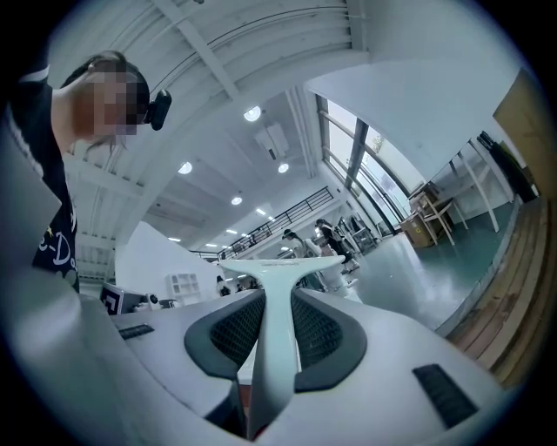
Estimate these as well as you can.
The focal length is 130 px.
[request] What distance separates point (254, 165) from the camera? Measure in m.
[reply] 5.578 m.
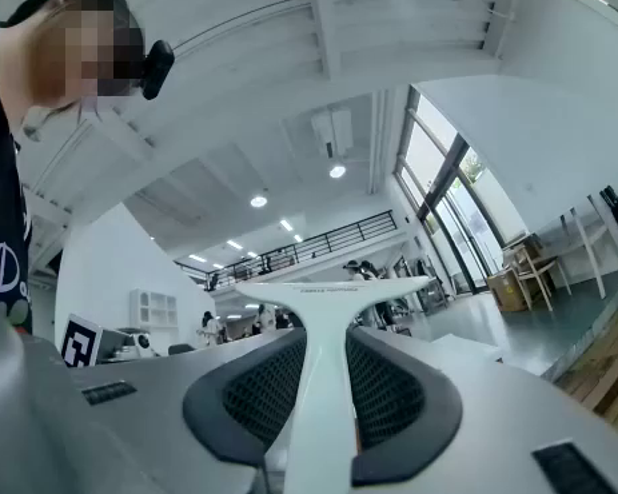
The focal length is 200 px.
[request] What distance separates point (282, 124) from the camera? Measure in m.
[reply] 4.593 m.
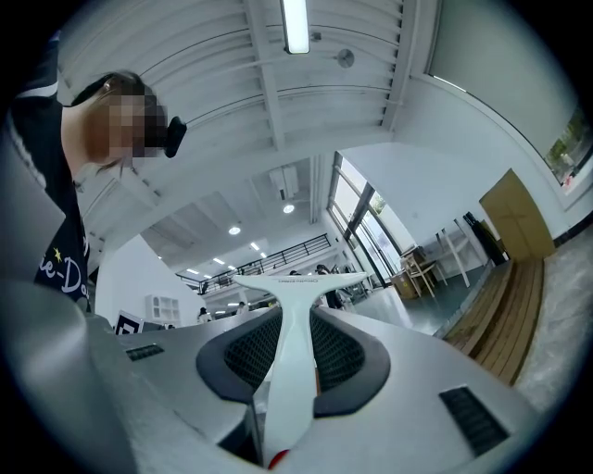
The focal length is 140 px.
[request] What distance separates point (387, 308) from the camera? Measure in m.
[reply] 2.106 m.
